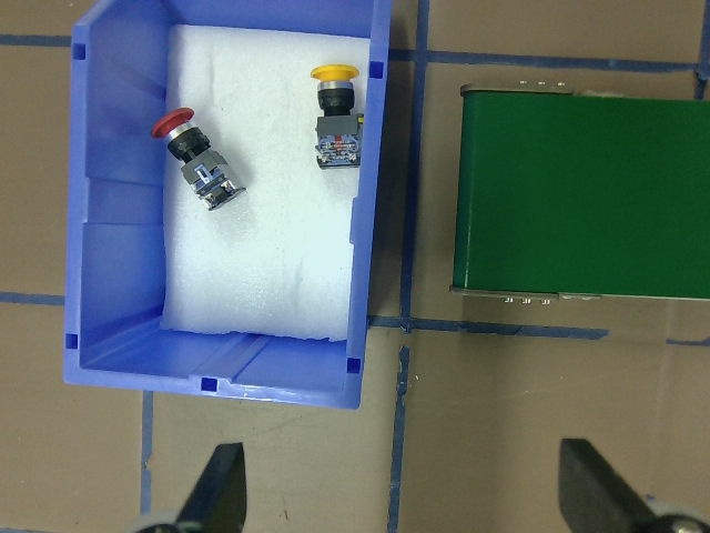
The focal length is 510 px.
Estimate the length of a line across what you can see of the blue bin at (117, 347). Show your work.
True span ≈ 20.0 cm
Edge pixels: (69, 186), (374, 204)
Span in pixels = √((374 - 69)² + (204 - 186)²) = 306 px
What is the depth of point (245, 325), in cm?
44.6
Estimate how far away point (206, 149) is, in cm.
41.2
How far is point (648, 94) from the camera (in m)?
0.442
